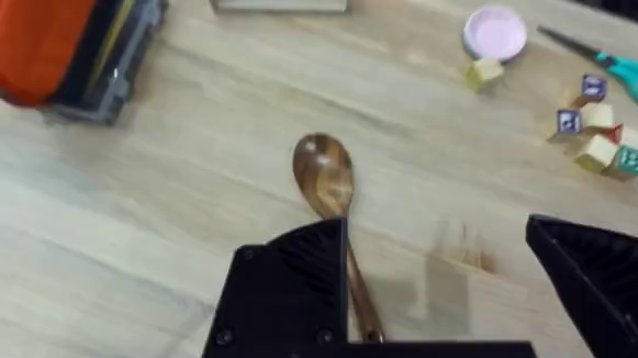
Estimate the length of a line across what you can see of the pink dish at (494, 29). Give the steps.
Physical size ≈ 8.2 cm
Edge pixels: (465, 27), (527, 37)
Size in the image = √((527 - 465)² + (37 - 27)²) = 63 px
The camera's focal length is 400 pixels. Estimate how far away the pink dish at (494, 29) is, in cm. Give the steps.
Depth = focal length · physical size / size in the image = 400 · 8.2 / 63 = 52.1 cm
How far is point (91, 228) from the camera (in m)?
0.443
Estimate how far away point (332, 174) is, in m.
0.454
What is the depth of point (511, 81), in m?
0.524
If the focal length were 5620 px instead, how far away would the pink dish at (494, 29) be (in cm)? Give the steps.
Depth = focal length · physical size / size in the image = 5620 · 8.2 / 63 = 731.5 cm
